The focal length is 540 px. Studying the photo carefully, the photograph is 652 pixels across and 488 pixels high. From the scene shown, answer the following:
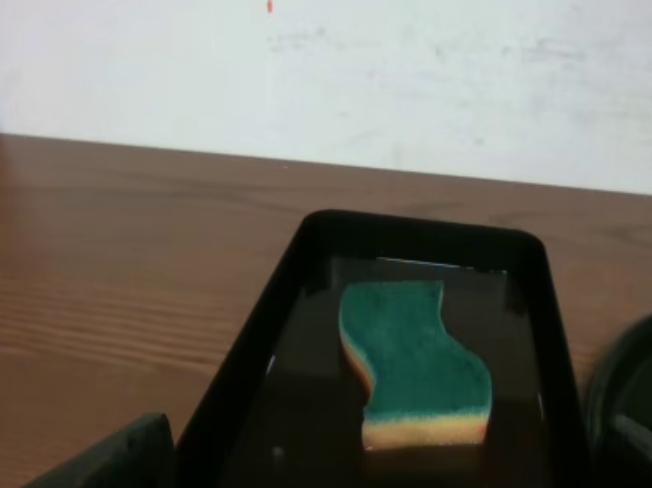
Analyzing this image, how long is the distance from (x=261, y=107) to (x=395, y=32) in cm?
16.7

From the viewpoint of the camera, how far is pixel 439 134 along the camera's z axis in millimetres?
563

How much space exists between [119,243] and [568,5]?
0.452 m

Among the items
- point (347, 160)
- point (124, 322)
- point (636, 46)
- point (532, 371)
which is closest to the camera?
point (532, 371)

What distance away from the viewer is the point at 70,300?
0.410 meters

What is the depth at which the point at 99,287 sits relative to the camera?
423 millimetres

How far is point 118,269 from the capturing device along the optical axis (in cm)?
44.3

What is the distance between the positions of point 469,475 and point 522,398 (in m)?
0.068

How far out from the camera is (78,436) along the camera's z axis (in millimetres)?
303

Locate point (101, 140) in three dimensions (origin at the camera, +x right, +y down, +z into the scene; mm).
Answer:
(-263, -122, 670)

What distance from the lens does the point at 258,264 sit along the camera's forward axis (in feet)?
1.469

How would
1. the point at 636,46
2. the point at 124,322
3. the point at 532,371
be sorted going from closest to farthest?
1. the point at 532,371
2. the point at 124,322
3. the point at 636,46

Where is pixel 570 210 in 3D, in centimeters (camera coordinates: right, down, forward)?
(25.1, -3.5, 52.6)

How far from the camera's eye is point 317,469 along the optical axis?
0.905ft

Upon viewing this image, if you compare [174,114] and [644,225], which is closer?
[644,225]

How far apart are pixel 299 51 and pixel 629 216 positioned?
0.376 metres

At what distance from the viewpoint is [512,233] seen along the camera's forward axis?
1.310ft

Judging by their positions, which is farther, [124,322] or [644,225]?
[644,225]

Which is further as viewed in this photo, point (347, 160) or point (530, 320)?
point (347, 160)

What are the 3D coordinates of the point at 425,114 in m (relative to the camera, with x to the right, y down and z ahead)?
(0.105, -0.135, 0.554)

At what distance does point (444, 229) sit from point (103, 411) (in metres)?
0.263

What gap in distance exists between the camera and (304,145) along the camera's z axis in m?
0.607

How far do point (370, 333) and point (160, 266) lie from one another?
7.99 inches
